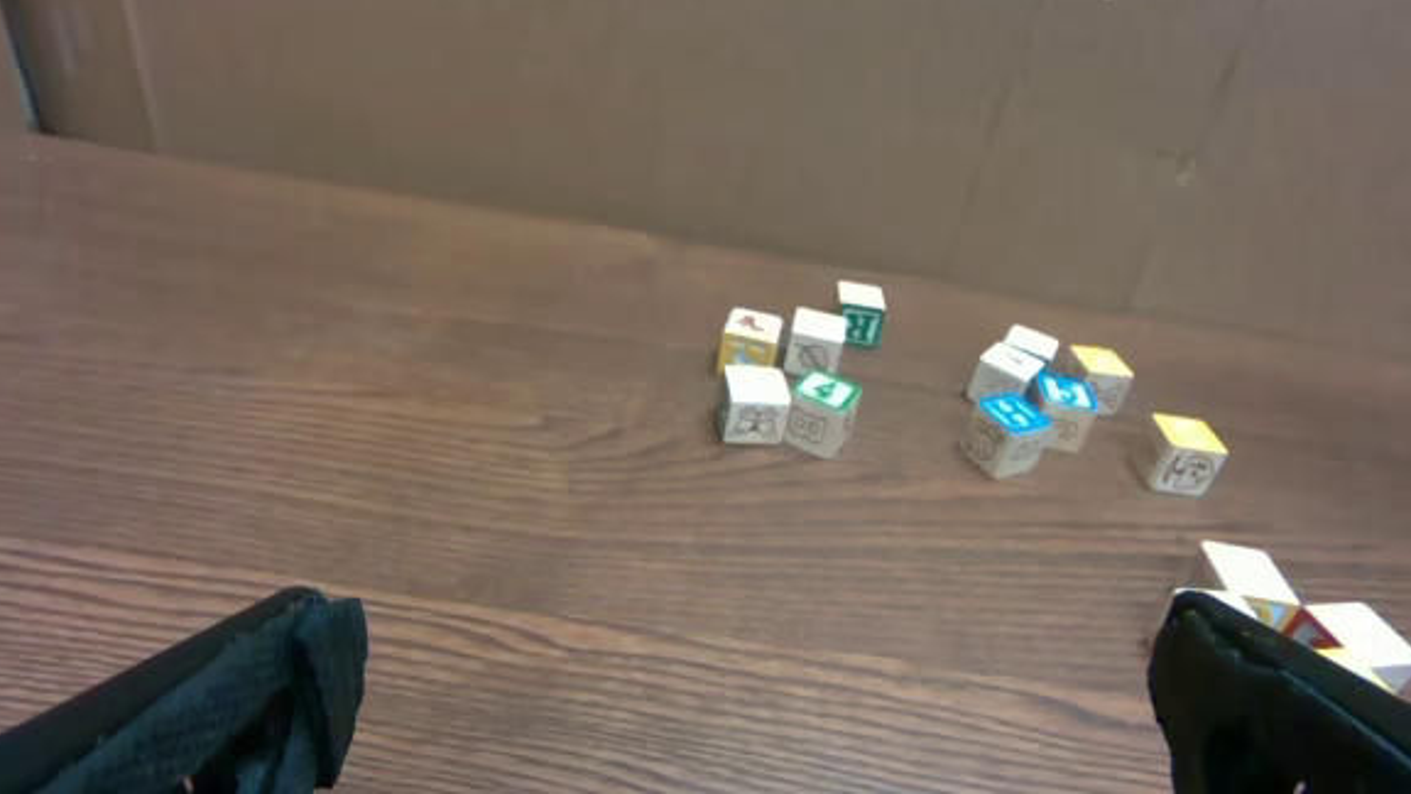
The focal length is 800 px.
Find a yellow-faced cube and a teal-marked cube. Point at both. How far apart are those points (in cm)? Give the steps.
Yellow-faced cube: at (1086, 363), depth: about 47.6 cm
Teal-marked cube: at (863, 307), depth: about 49.9 cm
Difference across the image: about 13.5 cm
Depth difference = 49.9 - 47.6 = 2.3 cm
Straight-line distance = sqrt(difference across the image^2 + depth difference^2) = sqrt(13.5^2 + 2.3^2) = 13.7 cm
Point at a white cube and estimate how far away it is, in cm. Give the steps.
Location: (755, 398)
Edge pixels: (752, 441), (757, 365)
Apparent size = sqrt((757 - 752)^2 + (441 - 365)^2) = 76 px
True size: about 3.8 cm
Distance from the camera = focal length * true size / apparent size = 800 * 3.8 / 76 = 40.0 cm
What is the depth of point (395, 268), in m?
0.508
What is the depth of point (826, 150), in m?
0.595
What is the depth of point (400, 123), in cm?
61.7
